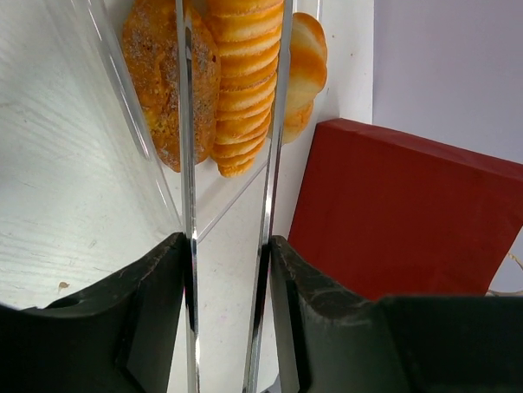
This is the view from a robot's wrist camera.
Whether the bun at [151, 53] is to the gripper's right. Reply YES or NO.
NO
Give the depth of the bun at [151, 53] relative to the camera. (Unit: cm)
about 17.1 cm
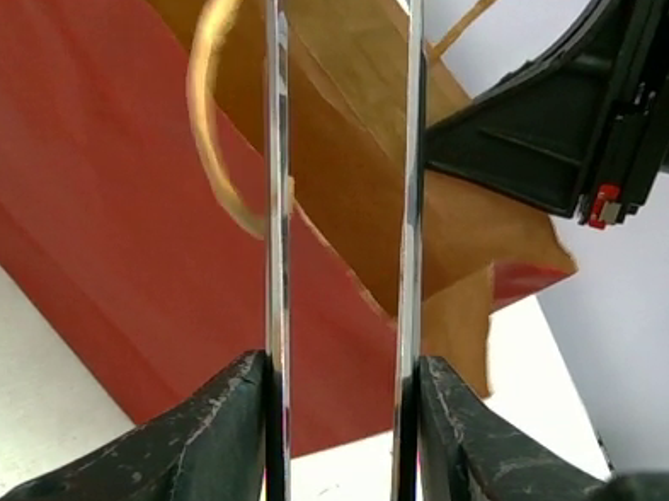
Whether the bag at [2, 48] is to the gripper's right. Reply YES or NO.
NO
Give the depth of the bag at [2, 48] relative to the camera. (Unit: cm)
about 25.6 cm
